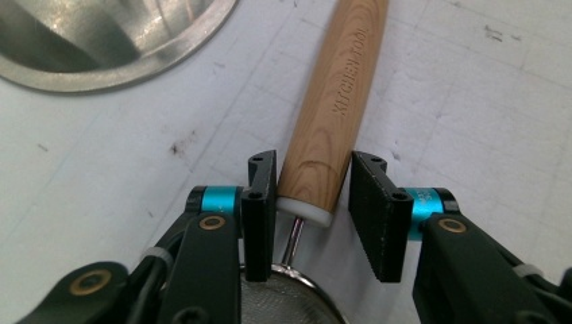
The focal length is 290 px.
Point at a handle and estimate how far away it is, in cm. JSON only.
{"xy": [323, 141], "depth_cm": 9.6}
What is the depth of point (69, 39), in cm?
13.1
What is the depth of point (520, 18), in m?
0.13
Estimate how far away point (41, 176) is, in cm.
11.9
